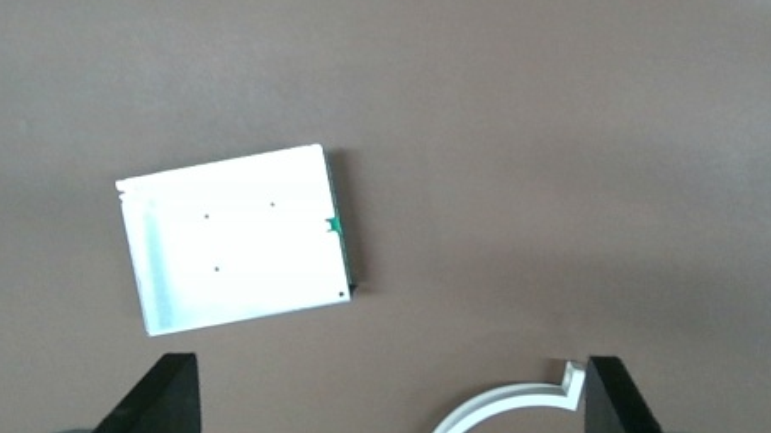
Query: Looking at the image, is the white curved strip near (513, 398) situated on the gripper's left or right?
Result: Right.
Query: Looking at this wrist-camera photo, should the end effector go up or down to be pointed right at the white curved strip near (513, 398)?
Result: Down.
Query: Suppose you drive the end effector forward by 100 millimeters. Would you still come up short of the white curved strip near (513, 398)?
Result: Yes.
